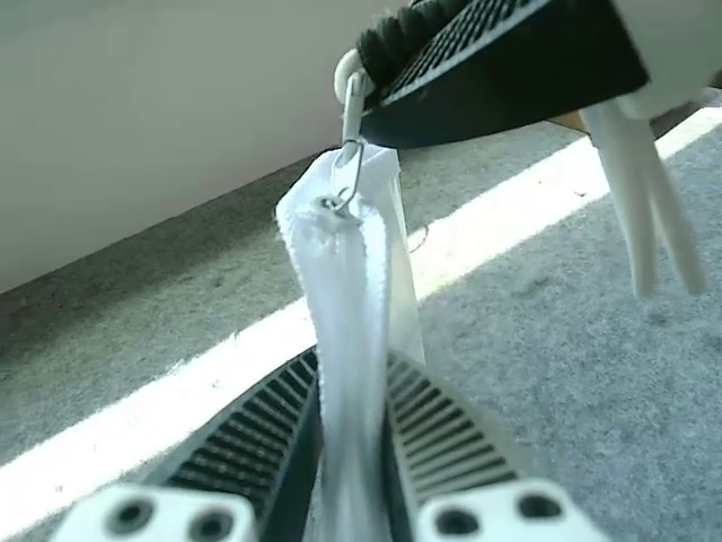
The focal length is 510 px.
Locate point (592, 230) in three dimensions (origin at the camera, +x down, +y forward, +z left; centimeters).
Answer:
(-3.4, 43.1, -19.5)

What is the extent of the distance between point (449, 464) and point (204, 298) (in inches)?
14.71

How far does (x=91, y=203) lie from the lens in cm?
48.8

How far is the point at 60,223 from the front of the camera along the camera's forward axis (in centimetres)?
48.0

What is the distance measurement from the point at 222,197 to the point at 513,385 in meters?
0.369

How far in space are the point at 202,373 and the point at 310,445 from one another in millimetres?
289

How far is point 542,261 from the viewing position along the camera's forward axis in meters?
0.411

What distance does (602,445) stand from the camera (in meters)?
0.292

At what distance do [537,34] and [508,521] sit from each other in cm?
8.1

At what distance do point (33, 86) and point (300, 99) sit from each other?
25.2 centimetres

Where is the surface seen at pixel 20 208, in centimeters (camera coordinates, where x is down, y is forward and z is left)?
(-5.6, 45.6, 30.4)

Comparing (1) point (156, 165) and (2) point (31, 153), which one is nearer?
(2) point (31, 153)

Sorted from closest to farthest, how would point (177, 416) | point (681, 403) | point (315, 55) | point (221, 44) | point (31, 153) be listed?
point (681, 403)
point (177, 416)
point (31, 153)
point (221, 44)
point (315, 55)

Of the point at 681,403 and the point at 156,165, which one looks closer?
the point at 681,403

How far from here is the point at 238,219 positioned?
51.8 cm

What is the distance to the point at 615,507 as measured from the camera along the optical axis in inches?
10.49

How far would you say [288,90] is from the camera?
55.1cm

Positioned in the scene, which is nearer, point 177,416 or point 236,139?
point 177,416

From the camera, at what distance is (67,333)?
0.424m

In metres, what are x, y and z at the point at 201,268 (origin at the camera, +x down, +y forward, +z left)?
(-0.003, 0.465, 0.146)

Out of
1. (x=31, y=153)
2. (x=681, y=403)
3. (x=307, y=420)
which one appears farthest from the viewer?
(x=31, y=153)

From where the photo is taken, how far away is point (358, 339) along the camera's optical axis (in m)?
0.113

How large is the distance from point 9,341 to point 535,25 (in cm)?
47.6
